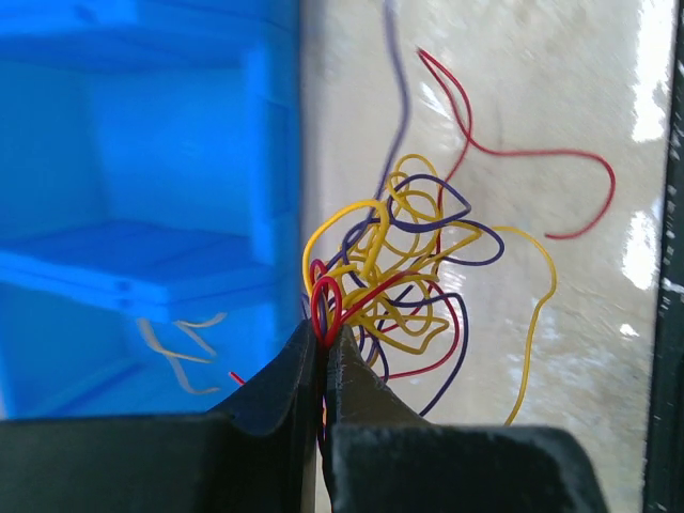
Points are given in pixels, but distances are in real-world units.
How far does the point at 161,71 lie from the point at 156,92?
0.059 feet

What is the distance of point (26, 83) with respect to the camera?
0.315 metres

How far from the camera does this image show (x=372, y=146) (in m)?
0.274

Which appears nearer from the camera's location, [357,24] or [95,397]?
[357,24]

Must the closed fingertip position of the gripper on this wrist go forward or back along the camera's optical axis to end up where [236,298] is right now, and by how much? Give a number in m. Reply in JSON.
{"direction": "forward", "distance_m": 0.106}

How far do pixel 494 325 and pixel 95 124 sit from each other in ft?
1.212

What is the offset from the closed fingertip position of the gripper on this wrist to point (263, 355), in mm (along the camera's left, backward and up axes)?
(50, -136, -41)

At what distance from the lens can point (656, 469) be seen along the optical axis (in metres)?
0.249

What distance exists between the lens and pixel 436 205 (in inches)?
10.31

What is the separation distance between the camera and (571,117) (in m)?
0.224

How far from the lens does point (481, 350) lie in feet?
0.913

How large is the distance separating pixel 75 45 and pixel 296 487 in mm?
283

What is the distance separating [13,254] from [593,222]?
371 mm

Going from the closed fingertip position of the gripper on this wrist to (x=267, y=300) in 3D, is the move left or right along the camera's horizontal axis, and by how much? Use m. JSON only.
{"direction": "left", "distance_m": 0.044}

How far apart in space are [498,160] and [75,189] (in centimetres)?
34.6

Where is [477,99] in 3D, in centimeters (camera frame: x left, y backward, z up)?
(-7.5, -24.1, 9.3)

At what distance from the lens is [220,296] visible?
0.249m

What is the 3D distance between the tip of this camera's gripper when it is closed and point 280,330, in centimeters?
14.2

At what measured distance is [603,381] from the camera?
25.1 centimetres

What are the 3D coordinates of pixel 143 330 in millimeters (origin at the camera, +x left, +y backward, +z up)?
(203, -409, -70)

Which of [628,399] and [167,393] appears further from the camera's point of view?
[167,393]

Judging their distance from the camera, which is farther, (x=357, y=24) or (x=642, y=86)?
(x=357, y=24)

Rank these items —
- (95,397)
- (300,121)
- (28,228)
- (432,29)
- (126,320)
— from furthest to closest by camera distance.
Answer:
(126,320) > (95,397) > (28,228) > (300,121) > (432,29)

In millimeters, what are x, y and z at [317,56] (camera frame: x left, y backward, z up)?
(20, -273, 134)

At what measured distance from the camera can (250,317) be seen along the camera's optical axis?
1.155 ft

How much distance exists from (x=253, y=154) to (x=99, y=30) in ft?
0.311

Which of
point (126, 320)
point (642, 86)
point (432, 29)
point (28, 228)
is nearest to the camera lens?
point (642, 86)
